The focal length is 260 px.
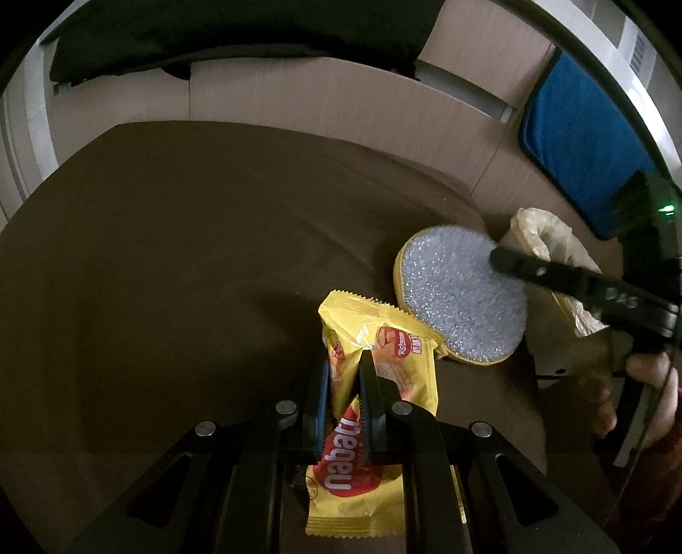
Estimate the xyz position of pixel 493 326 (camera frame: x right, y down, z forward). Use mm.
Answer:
(100, 26, 152)

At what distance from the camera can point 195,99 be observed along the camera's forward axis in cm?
25.7

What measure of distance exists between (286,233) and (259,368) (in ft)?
0.314

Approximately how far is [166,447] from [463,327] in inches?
6.85

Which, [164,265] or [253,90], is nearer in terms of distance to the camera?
[164,265]

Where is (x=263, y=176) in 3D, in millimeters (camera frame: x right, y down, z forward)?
(-71, -100, 214)

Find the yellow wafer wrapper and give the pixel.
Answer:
[380, 354]

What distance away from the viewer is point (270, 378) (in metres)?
0.117

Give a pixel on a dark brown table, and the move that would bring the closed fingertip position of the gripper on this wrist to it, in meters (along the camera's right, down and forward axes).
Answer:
(179, 264), offset (-0.100, -0.049, 0.009)

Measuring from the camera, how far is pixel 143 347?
0.343 feet

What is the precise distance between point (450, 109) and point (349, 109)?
127 millimetres

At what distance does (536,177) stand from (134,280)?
47.9 centimetres

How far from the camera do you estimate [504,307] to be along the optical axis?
0.160 m

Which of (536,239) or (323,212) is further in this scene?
(536,239)

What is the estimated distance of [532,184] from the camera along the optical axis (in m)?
0.300

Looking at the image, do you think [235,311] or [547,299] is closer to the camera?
[235,311]

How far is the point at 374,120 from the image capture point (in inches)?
11.02

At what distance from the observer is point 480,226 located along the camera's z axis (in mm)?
261

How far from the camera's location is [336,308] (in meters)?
0.112

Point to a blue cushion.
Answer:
(584, 141)

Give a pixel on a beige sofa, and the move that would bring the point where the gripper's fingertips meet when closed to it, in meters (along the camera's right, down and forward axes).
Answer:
(333, 98), offset (-0.011, -0.267, 0.132)
